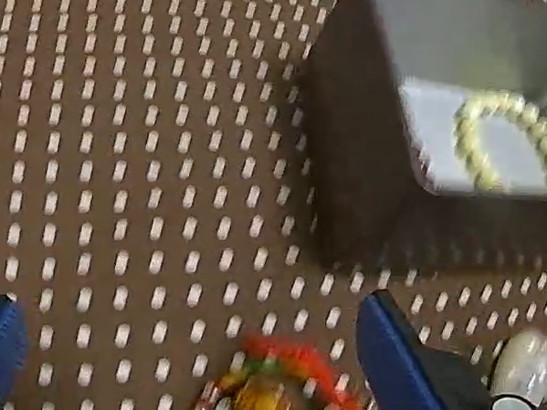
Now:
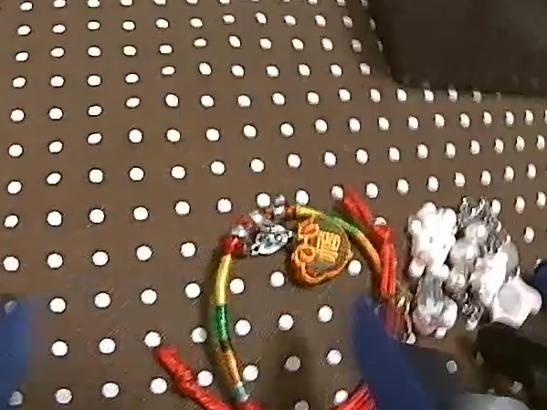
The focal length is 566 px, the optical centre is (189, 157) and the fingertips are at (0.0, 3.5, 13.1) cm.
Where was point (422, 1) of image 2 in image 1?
[361, 185]
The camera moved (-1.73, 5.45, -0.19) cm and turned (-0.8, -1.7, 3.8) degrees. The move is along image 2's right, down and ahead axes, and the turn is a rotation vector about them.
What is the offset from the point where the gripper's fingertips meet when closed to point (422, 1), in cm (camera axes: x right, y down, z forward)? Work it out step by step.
Same point in image 1: (361, 185)
Lens distortion: too large to triangulate
Depth by eye ≈ 16.6 cm
Right of the camera ≈ 7.5 cm
Down from the camera ≈ -5.0 cm
Offset = (right, down, depth) − fingertips = (7.5, -5.0, 16.6) − (0.0, 3.5, 13.1) = (7.5, -8.5, 3.5) cm
Between the fingers? no
